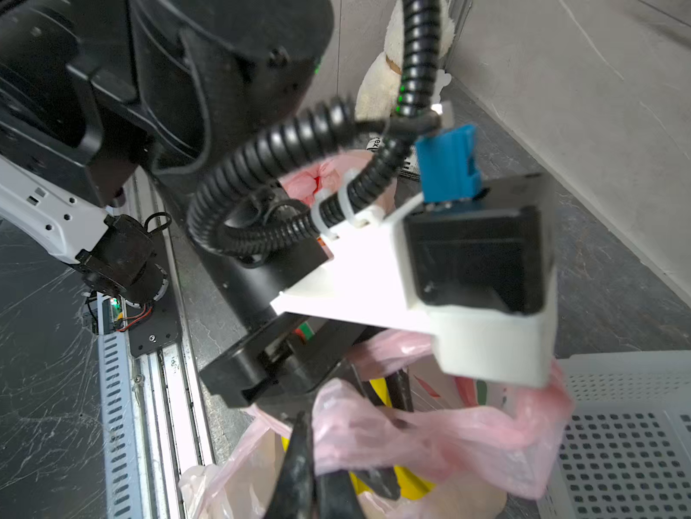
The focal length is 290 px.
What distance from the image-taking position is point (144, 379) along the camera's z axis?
1.262 ft

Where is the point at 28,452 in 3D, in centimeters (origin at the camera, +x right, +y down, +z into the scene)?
(-41.3, 23.5, 33.8)

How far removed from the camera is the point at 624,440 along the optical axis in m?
0.388

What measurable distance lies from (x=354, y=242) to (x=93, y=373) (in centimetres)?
49.8

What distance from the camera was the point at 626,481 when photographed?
0.369 m

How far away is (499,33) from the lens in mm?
623

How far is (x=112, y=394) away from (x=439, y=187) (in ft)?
1.637

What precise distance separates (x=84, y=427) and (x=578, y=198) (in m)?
0.853

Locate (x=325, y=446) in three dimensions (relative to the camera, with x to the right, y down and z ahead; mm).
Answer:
(-5, 45, 75)

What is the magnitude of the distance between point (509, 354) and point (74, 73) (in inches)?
6.31

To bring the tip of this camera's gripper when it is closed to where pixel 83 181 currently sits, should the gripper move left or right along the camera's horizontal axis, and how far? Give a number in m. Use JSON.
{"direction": "left", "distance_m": 0.109}

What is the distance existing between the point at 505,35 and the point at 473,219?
74.0 cm

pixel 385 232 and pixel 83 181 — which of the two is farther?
pixel 83 181

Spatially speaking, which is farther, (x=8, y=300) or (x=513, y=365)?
(x=8, y=300)

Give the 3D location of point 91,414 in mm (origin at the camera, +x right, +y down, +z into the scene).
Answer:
(-345, 197, 362)

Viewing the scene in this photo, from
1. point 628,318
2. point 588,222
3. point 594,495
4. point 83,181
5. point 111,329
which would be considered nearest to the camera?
point 83,181

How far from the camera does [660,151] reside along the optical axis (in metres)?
0.474

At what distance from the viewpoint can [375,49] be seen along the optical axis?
0.660m

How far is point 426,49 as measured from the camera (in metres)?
0.078

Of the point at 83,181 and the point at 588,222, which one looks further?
the point at 588,222

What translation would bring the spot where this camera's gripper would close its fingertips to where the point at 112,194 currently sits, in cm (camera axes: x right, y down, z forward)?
(-10.5, -8.0, 3.7)

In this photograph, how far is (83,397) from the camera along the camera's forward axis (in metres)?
0.370

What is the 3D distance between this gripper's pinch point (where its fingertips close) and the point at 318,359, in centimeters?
2.4

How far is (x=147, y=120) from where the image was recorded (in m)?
0.096

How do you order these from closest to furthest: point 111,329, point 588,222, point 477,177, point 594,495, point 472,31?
point 477,177
point 594,495
point 111,329
point 588,222
point 472,31

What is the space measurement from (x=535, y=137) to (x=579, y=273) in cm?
28.2

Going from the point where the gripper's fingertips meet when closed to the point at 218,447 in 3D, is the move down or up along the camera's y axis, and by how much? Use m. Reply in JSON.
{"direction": "down", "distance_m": 0.175}
